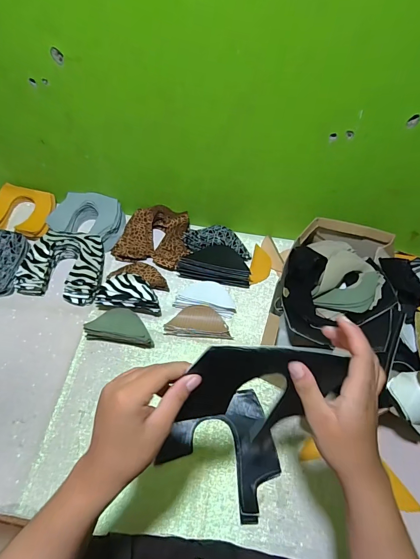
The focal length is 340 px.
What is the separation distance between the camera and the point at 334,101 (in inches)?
20.40

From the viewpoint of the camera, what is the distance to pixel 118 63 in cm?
52.5

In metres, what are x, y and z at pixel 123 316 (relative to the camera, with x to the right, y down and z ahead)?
(-0.156, 0.066, 0.612)

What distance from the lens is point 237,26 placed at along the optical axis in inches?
18.07

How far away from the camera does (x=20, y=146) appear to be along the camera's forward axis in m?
0.711

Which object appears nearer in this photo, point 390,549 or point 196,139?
point 390,549

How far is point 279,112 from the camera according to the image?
54.4 centimetres

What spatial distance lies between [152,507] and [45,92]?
2.278 feet

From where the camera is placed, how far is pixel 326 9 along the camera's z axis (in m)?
0.441

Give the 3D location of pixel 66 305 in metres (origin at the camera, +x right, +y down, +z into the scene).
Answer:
(-0.284, 0.052, 0.671)

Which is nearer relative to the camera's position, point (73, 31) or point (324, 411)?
point (324, 411)

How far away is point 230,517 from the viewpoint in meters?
0.490

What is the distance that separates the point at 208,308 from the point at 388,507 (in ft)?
1.358

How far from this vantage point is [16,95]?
0.595 meters

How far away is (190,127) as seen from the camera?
1.932ft

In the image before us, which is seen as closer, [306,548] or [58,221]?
[306,548]

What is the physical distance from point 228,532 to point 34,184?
80.4cm

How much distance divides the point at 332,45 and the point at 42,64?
1.452ft

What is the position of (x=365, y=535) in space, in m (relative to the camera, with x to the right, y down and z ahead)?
(0.135, 0.222, 0.294)

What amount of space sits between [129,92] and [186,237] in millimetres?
293

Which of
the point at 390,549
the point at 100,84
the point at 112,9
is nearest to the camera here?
the point at 390,549

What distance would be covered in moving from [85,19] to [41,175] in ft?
1.234

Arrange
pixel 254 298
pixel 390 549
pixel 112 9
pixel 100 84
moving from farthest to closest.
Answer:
pixel 254 298 → pixel 100 84 → pixel 112 9 → pixel 390 549
